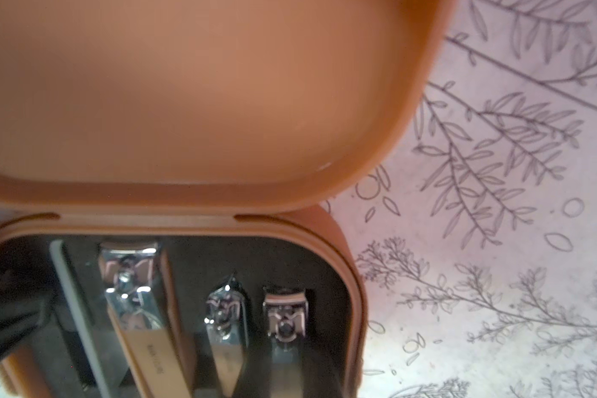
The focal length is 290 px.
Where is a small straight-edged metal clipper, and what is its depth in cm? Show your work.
Location: (227, 303)
Edge pixels: (207, 336), (247, 336)
Span in pixels = 247 - 207 = 40 px
Real span ≈ 1.2 cm
Depth = focal length * real span / span in pixels = 290 * 1.2 / 40 = 8.7 cm
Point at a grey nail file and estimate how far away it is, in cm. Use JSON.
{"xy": [110, 395], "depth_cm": 9.7}
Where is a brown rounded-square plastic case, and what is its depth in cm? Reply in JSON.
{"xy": [130, 88], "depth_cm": 7.1}
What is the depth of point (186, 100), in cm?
7.2
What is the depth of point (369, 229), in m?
0.090
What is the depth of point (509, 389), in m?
0.117
